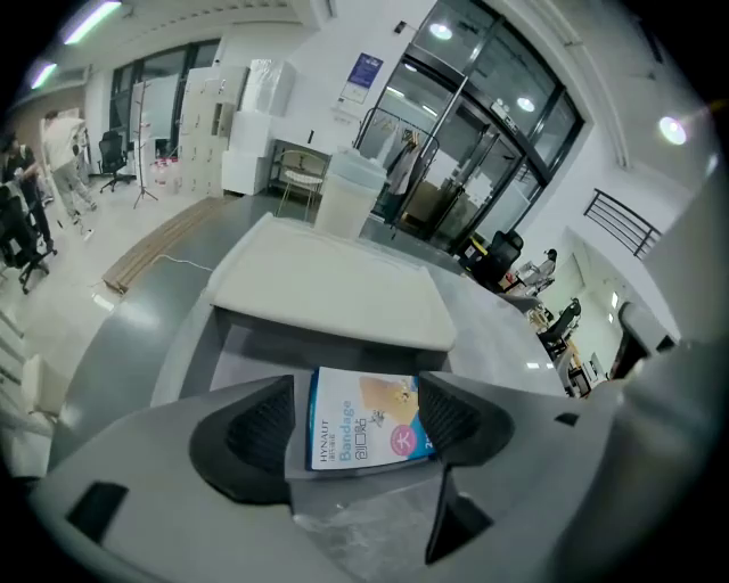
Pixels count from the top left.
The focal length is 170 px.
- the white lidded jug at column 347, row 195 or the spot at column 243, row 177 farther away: the spot at column 243, row 177
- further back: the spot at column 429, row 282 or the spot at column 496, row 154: the spot at column 496, row 154
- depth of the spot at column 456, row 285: 0.47 m
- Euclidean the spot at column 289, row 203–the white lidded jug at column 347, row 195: 2.20 m
